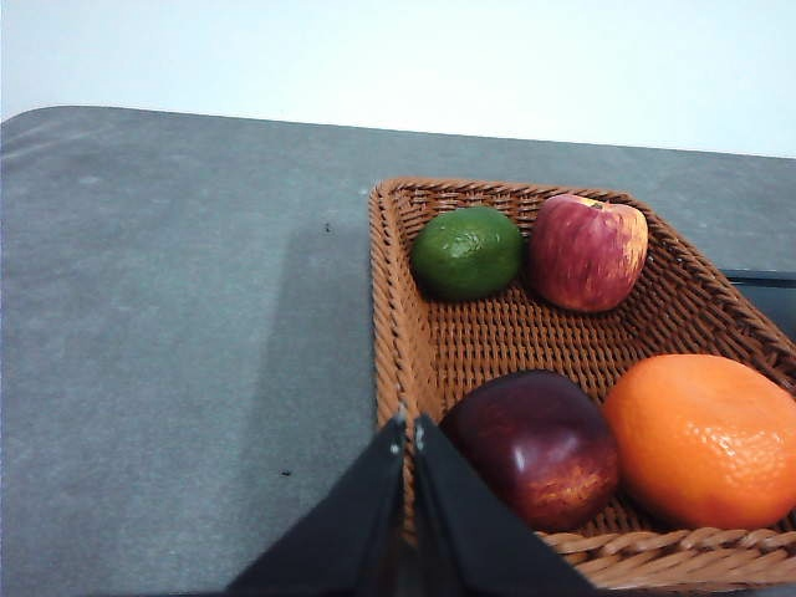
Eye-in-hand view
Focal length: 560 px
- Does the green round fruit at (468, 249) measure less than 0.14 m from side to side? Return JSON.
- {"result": true}
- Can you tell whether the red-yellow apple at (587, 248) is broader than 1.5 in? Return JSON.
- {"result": true}
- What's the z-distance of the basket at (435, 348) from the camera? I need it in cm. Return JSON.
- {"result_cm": 32.5}
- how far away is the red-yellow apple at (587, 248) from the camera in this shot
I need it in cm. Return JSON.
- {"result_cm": 33.1}
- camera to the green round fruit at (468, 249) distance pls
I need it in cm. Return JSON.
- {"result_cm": 33.5}
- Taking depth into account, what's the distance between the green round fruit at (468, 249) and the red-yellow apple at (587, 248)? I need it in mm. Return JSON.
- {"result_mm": 70}
